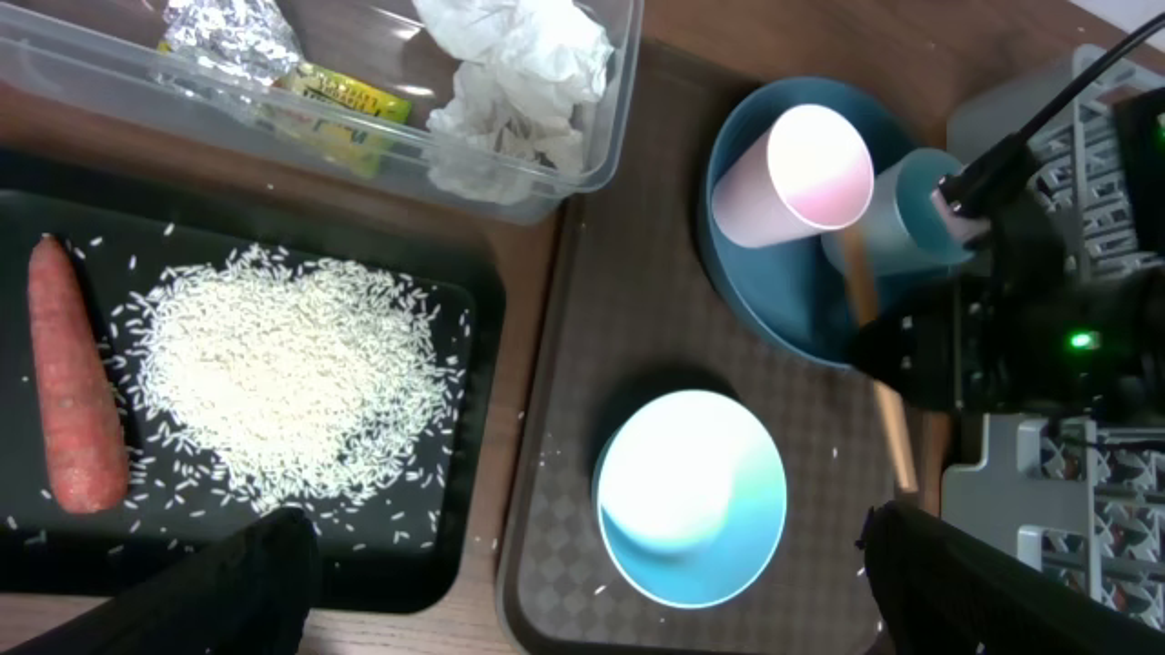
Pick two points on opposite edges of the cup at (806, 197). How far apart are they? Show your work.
Physical size: about 7.2 cm
Edges: (753, 144), (838, 229)
Size in the image = sqrt((838 - 753)^2 + (229 - 144)^2) = 120 px
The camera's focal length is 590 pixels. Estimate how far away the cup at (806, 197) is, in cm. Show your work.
Depth = focal length * physical size / size in the image = 590 * 7.2 / 120 = 35.4 cm
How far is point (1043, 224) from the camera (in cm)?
28.2
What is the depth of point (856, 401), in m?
0.43
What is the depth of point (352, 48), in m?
0.35
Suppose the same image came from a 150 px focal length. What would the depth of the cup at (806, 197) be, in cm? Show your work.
Depth = focal length * physical size / size in the image = 150 * 7.2 / 120 = 9.0 cm
